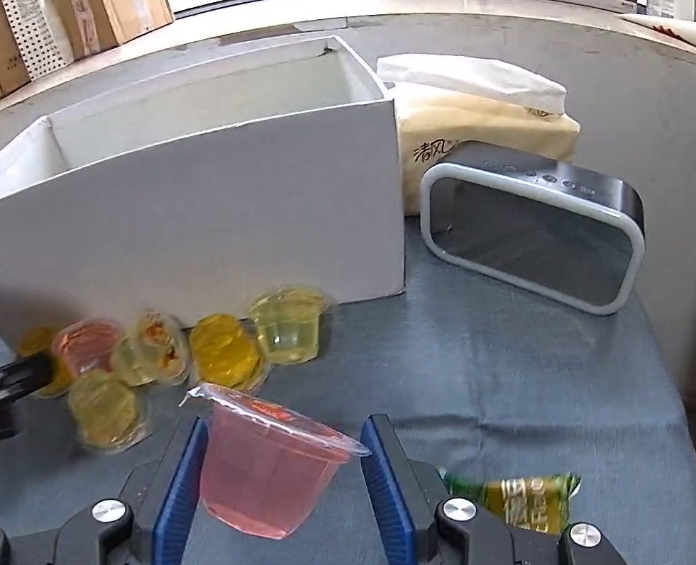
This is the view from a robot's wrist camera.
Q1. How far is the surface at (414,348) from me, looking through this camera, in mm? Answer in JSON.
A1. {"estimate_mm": 232}

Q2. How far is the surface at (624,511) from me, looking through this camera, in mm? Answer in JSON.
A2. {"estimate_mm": 147}

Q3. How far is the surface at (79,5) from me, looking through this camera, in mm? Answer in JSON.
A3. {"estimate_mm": 577}

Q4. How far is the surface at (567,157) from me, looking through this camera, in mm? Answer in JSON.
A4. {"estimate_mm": 279}

